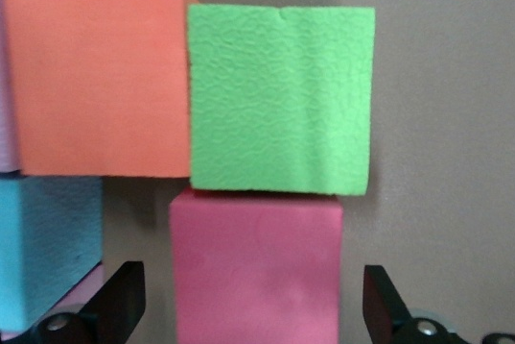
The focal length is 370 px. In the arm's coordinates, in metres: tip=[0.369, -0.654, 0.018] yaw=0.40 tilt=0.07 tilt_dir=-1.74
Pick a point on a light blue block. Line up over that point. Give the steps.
Light blue block: at (31, 249)
Where the gripper would land: (254, 284)
Offset right in the image ~ -0.079 m
Offset up in the image ~ 0.029 m
Image right, in the arm's axes = (cos(yaw), sin(yaw)) = (cos(0.40), sin(0.40)) = (0.921, 0.389)
Image up, in the arm's axes = (-sin(yaw), cos(yaw)) = (-0.389, 0.921)
Move = offset right * image right + offset up * image up = -0.079 * (0.921, 0.389) + 0.029 * (-0.389, 0.921) = (-0.084, -0.004) m
Target = tip + move = (0.369, -0.654) + (-0.084, -0.004) = (0.285, -0.658) m
Length of the move = sqrt((-0.084)**2 + (-0.004)**2) = 0.084 m
Already lined up (within 0.02 m)? 0.084 >= 0.02, so no
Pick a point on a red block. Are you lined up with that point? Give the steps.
Red block: at (256, 278)
Where the gripper would land: (254, 284)
Offset right in the image ~ 0.004 m
Offset up in the image ~ 0.021 m
Image right, in the arm's axes = (cos(yaw), sin(yaw)) = (cos(0.40), sin(0.40)) = (0.921, 0.389)
Image up, in the arm's axes = (-sin(yaw), cos(yaw)) = (-0.389, 0.921)
Move = offset right * image right + offset up * image up = 0.004 * (0.921, 0.389) + 0.021 * (-0.389, 0.921) = (-0.004, 0.021) m
Target = tip + move = (0.369, -0.654) + (-0.004, 0.021) = (0.365, -0.633) m
Length of the move = sqrt((-0.004)**2 + 0.021**2) = 0.021 m
Lined up (within 0.02 m)? 0.021 >= 0.02, so no
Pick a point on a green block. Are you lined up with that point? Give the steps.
Green block: at (281, 97)
Where the gripper would land: (254, 284)
Offset right in the image ~ 0.014 m
Offset up in the image ~ 0.083 m
Image right, in the arm's axes = (cos(yaw), sin(yaw)) = (cos(0.40), sin(0.40)) = (0.921, 0.389)
Image up, in the arm's axes = (-sin(yaw), cos(yaw)) = (-0.389, 0.921)
Move = offset right * image right + offset up * image up = 0.014 * (0.921, 0.389) + 0.083 * (-0.389, 0.921) = (-0.019, 0.082) m
Target = tip + move = (0.369, -0.654) + (-0.019, 0.082) = (0.350, -0.572) m
Length of the move = sqrt((-0.019)**2 + 0.082**2) = 0.084 m
Lined up (within 0.02 m)? 0.084 >= 0.02, so no
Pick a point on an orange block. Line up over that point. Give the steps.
Orange block: at (98, 83)
Where the gripper would land: (254, 284)
Offset right in the image ~ -0.044 m
Offset up in the image ~ 0.088 m
Image right, in the arm's axes = (cos(yaw), sin(yaw)) = (cos(0.40), sin(0.40)) = (0.921, 0.389)
Image up, in the arm's axes = (-sin(yaw), cos(yaw)) = (-0.389, 0.921)
Move = offset right * image right + offset up * image up = -0.044 * (0.921, 0.389) + 0.088 * (-0.389, 0.921) = (-0.075, 0.064) m
Target = tip + move = (0.369, -0.654) + (-0.075, 0.064) = (0.294, -0.590) m
Length of the move = sqrt((-0.075)**2 + 0.064**2) = 0.099 m
Already lined up (within 0.02 m)? 0.099 >= 0.02, so no
